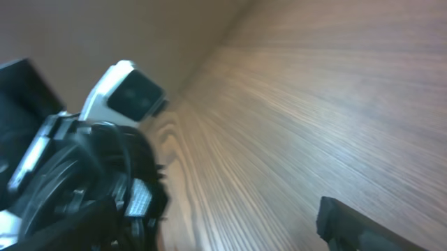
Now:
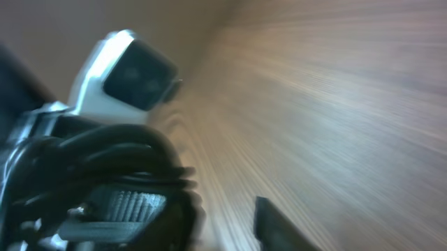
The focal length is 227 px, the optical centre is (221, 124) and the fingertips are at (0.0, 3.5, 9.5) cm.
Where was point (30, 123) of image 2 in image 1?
[50, 124]
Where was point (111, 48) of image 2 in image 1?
[116, 72]
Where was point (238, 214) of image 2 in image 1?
[217, 219]
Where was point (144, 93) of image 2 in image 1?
[137, 108]
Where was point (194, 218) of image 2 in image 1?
[166, 202]
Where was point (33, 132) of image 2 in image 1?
[55, 131]
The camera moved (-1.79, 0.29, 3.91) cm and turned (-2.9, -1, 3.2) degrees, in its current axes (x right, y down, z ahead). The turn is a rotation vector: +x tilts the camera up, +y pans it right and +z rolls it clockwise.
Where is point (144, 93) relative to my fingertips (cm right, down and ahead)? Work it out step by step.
In image 1: (137, 108)
Lens distortion: small
With the camera's turn undone = (137, 108) rotated by (2.9, 1, -3.2) degrees = (140, 101)
Disparity in y = 101 - 93 = 8 px, too small to triangulate
Estimated depth ≈ 15.5 cm
Right of the camera = (x - centre x) * depth / focal length = (144 - 221) * 15.5 / 227 = -5.3 cm
Down from the camera = (y - centre y) * depth / focal length = (93 - 124) * 15.5 / 227 = -2.1 cm
Offset = (right, down, depth) - fingertips = (-5.3, -2.1, 15.5) - (0.0, 3.5, 9.5) = (-5.3, -5.6, 6.0) cm
If I closed now, would that point be between the fingertips? no
